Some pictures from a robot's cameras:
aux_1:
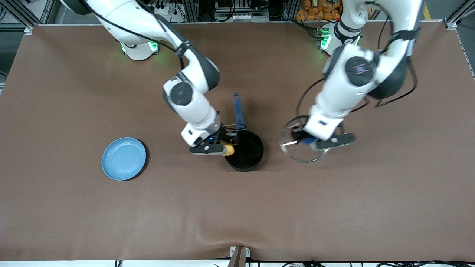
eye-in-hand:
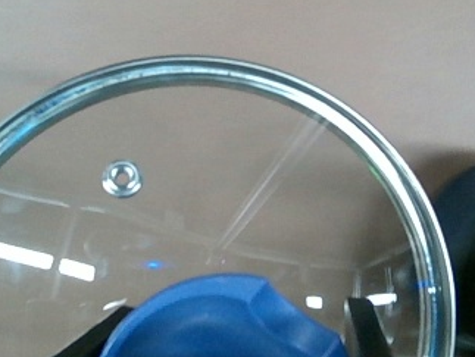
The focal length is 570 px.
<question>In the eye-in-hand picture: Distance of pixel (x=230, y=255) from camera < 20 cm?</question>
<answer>nope</answer>
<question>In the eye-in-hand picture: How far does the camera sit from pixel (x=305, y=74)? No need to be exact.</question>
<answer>40 cm</answer>
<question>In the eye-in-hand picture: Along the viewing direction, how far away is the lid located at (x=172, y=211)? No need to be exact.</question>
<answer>41 cm</answer>
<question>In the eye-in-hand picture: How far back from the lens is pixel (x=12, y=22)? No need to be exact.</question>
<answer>39 cm</answer>
